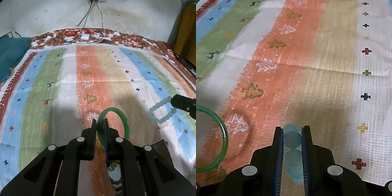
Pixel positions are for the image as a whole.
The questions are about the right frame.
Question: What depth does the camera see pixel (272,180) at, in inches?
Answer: 3.0

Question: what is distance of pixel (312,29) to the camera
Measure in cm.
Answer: 43.7

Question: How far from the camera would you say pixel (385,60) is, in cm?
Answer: 34.5

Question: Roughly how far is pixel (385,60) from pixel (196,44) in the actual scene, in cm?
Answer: 45.3

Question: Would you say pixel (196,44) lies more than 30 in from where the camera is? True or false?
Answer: false

